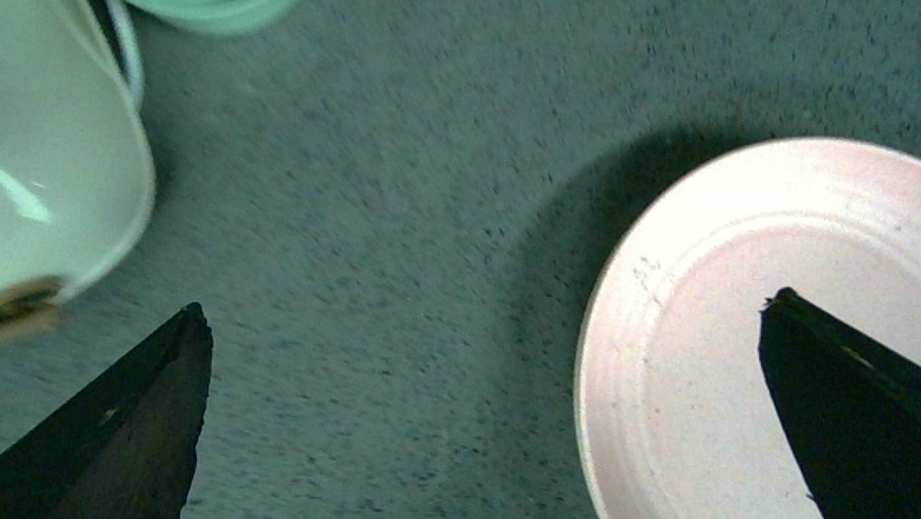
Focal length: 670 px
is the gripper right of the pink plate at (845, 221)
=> no
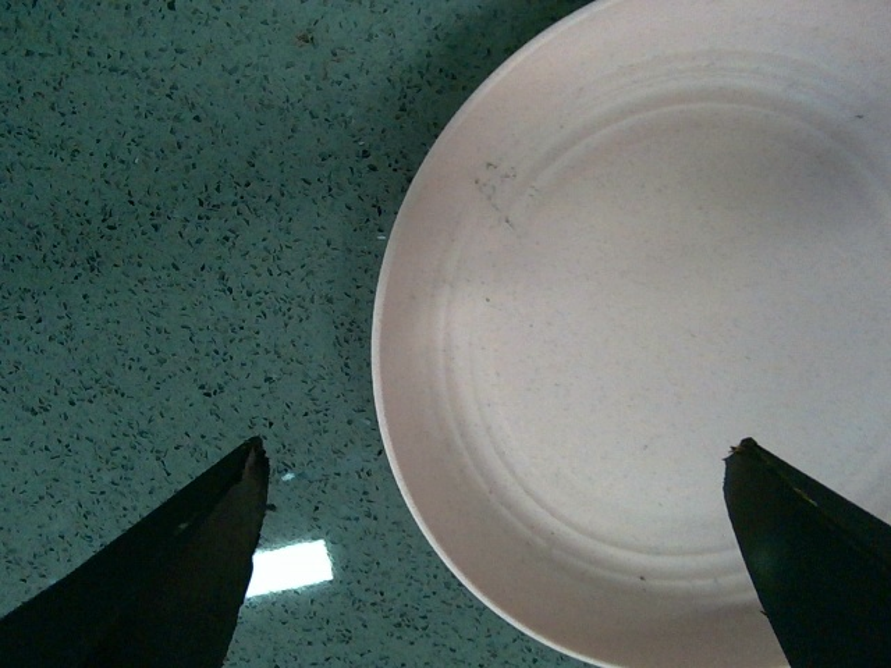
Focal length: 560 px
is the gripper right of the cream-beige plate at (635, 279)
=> no
